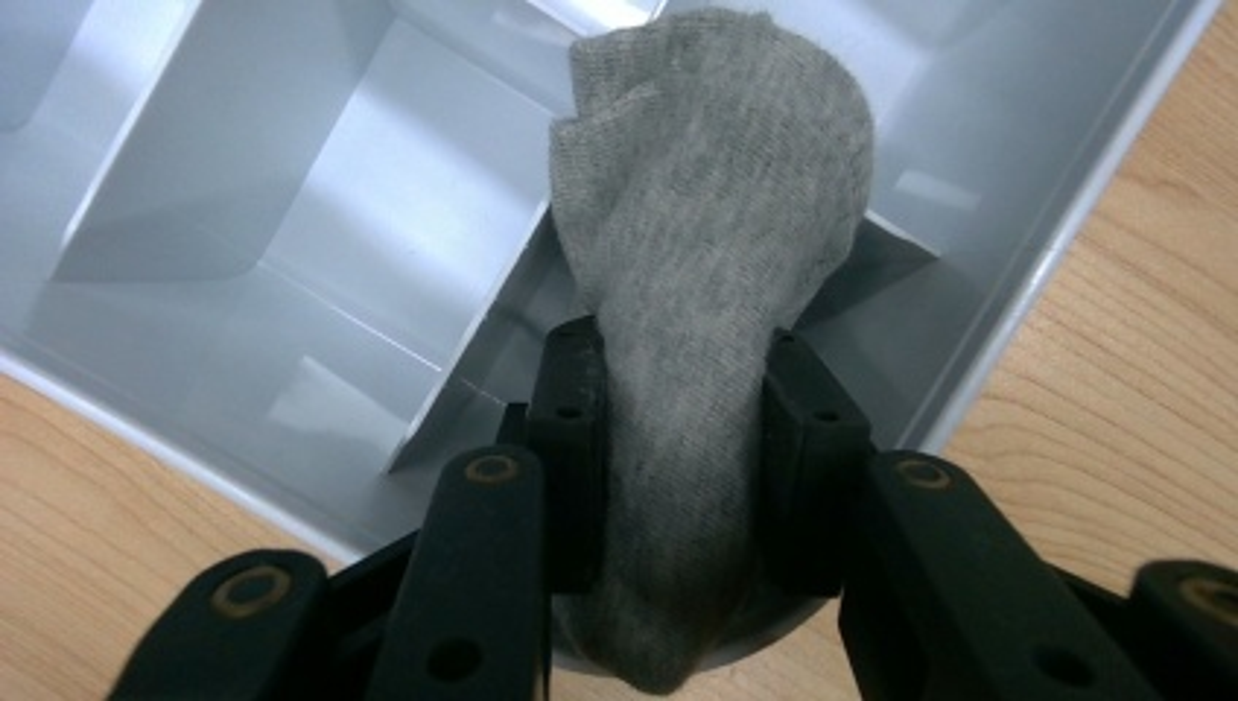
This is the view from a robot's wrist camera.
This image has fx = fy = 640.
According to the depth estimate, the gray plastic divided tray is 15.3 centimetres from the camera.
